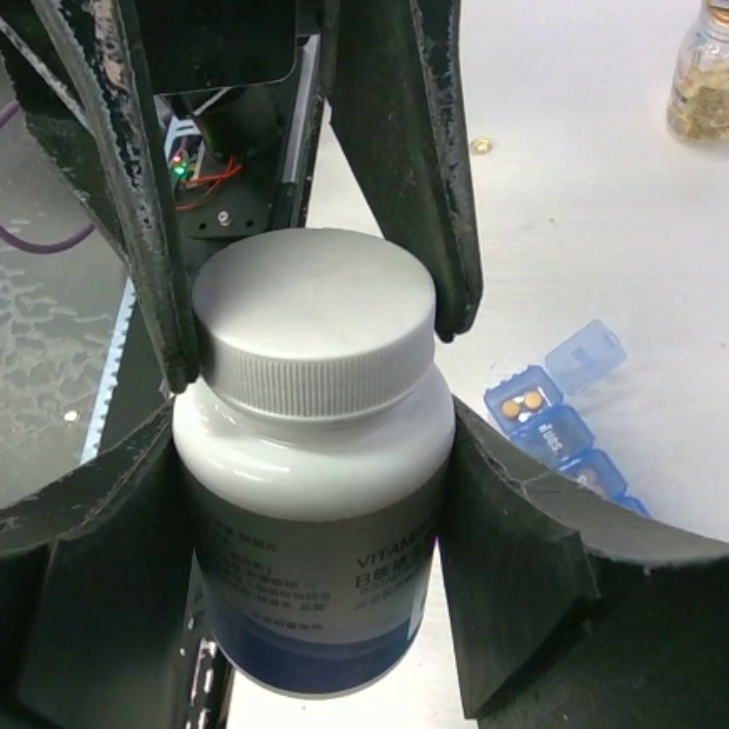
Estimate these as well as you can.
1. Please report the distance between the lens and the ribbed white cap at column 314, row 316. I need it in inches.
About 3.7 inches.
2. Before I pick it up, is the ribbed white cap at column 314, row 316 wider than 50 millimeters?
No.
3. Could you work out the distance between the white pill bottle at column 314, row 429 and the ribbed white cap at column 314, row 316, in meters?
About 0.016 meters.
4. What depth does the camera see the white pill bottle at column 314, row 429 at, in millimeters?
About 93 millimeters.
